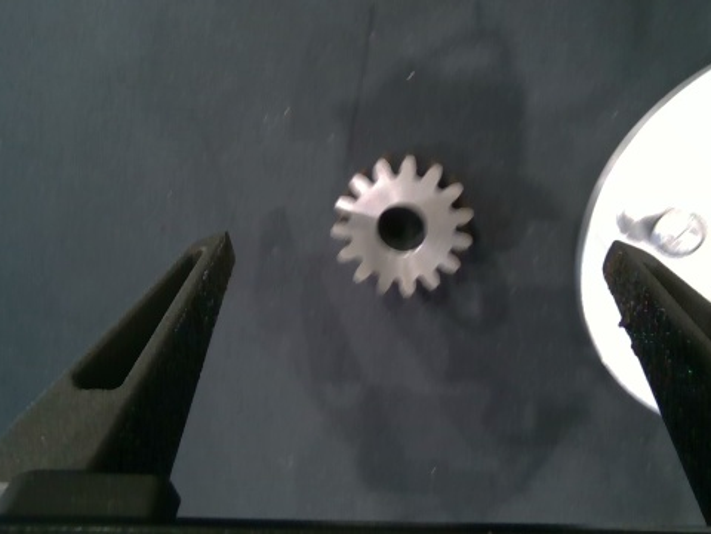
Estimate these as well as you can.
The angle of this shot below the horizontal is 71°.
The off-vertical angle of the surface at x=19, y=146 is 90°.
